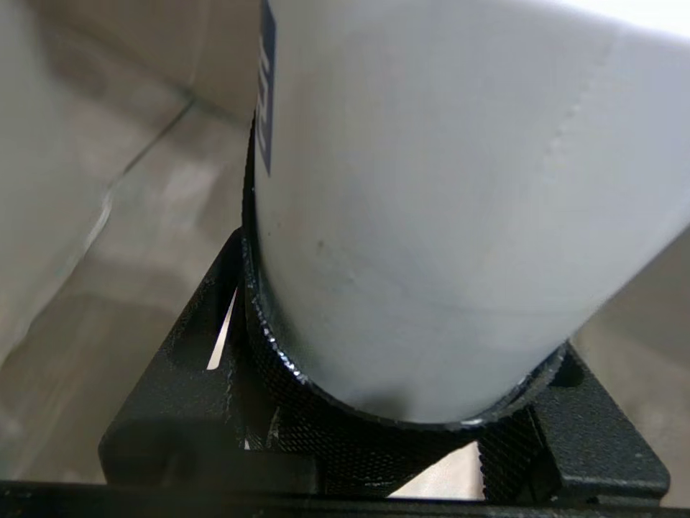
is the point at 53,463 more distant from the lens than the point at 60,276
no
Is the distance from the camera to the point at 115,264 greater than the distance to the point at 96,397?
yes
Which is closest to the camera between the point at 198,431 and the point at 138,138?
the point at 198,431
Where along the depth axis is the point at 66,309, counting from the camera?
11.2 in
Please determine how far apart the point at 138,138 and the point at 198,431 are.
14.8 in
